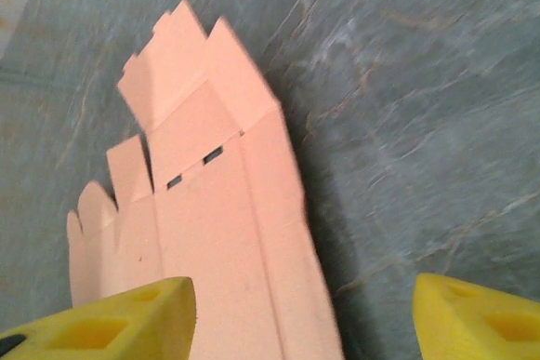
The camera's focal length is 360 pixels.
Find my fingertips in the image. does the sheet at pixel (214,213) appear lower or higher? Higher.
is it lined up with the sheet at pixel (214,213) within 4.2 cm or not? No.
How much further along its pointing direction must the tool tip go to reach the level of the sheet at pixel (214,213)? 9.1 cm.
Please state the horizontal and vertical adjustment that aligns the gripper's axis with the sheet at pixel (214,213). 4.7 cm left and 4.0 cm down.
